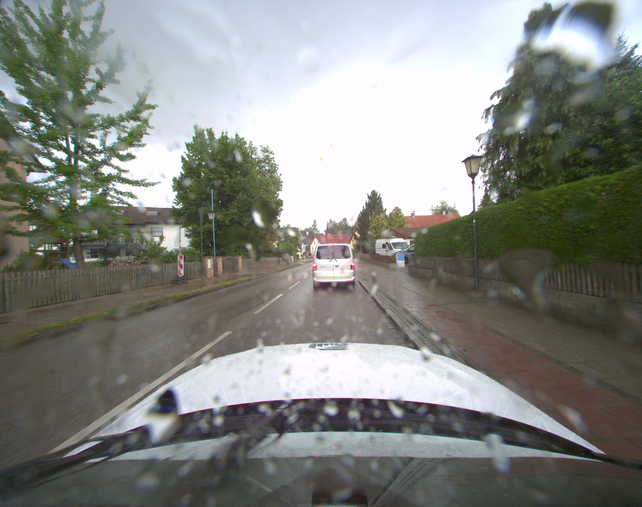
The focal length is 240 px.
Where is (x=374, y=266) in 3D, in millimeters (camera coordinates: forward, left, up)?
(23387, -4771, -1352)

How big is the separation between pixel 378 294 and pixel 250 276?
36.6 feet

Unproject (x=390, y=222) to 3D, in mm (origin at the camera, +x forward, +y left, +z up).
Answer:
(35354, -9609, 4300)

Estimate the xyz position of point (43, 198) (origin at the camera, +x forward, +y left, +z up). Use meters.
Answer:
(7.09, 8.32, 1.56)

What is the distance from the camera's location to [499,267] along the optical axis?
6.49 metres

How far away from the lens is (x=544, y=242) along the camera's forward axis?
4959 mm

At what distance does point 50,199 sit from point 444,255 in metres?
14.0

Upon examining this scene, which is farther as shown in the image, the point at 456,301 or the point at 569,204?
the point at 456,301

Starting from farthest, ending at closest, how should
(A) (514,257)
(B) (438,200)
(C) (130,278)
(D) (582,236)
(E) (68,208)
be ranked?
(B) (438,200), (C) (130,278), (E) (68,208), (A) (514,257), (D) (582,236)

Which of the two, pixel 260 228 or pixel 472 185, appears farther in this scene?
pixel 260 228

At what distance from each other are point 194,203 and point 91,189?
11656 mm

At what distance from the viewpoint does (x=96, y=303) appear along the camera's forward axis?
7636 mm

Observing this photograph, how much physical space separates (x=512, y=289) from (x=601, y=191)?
278cm

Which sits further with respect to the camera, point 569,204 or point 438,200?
point 438,200

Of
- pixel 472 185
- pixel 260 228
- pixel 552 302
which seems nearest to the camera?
pixel 552 302

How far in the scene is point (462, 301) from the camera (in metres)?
6.30

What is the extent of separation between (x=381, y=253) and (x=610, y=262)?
2415cm

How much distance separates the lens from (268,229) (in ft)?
88.2

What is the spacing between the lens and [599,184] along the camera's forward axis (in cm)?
402

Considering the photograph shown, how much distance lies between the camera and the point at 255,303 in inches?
298

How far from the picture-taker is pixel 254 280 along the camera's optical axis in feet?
49.2

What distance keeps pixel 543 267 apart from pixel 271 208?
25.8m

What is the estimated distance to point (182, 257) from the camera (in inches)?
491
